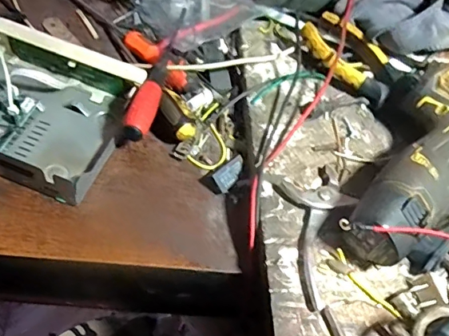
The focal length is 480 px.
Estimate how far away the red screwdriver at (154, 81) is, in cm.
45.1
